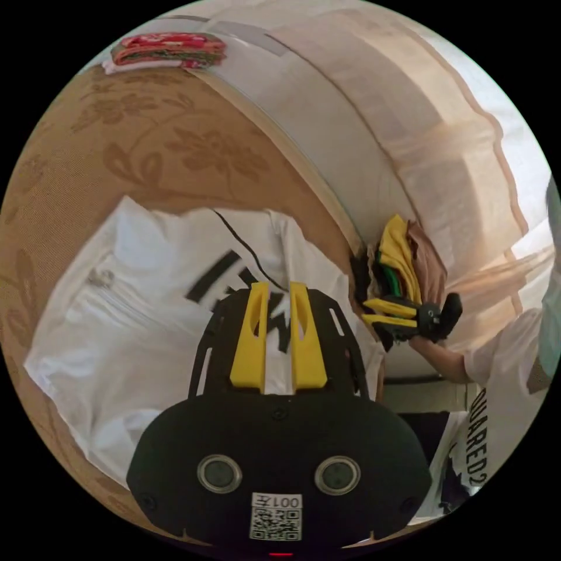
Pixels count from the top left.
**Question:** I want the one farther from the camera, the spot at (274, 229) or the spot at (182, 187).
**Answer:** the spot at (274, 229)

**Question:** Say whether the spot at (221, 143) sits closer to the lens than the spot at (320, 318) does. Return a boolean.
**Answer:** false

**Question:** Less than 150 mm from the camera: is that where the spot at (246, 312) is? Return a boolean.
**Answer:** true

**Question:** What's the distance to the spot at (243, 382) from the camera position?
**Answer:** approx. 61 mm

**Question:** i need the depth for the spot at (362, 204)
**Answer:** approx. 547 mm

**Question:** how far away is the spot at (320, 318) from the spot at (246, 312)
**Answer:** approx. 42 mm

